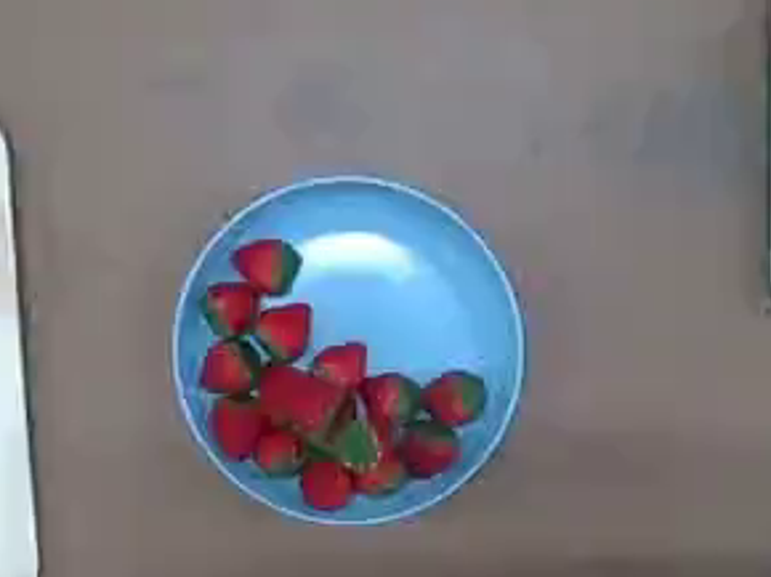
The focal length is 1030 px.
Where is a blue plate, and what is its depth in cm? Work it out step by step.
Position in the image: (397, 275)
Edge pixels: (174, 349), (522, 349)
Span in pixels = 522 - 174 = 348 px
Physical span ≈ 19.8 cm
Distance from the camera = focal length · physical span / span in pixels = 1030 · 19.8 / 348 = 58.6 cm
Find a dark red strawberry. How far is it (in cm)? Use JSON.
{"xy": [267, 261], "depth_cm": 56.7}
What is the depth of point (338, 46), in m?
0.57
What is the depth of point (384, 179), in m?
0.59
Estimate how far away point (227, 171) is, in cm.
58.7
